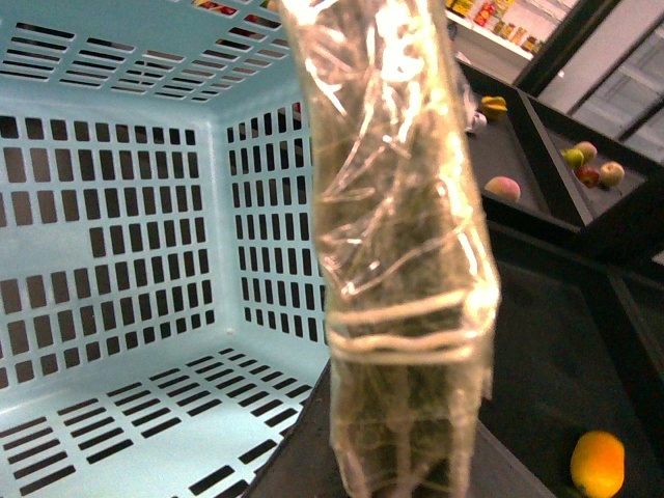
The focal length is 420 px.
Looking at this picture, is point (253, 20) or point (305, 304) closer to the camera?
point (253, 20)

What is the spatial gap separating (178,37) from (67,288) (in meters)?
0.18

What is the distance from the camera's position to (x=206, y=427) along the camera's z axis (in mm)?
250

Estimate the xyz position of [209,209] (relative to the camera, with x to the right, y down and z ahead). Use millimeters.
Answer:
(-100, -37, 338)

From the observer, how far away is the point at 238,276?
1.159 feet

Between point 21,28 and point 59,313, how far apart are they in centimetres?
17.5

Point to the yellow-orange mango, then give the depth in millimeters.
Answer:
[599, 463], 567 millimeters

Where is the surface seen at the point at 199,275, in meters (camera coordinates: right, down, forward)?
(-0.109, 0.018, 0.341)

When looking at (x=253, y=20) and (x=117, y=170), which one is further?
(x=117, y=170)

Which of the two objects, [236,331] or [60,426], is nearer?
[60,426]

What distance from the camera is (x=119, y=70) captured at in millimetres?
236

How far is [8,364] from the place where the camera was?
0.843 ft

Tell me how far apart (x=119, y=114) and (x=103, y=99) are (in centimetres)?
1.4

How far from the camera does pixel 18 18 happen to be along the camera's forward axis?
0.18m

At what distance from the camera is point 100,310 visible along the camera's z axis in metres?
0.29

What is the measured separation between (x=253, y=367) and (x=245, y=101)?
0.20 m

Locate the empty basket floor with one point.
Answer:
(115,425)

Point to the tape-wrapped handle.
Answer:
[399, 260]

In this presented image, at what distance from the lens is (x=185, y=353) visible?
327 millimetres

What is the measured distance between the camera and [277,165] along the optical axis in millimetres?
301
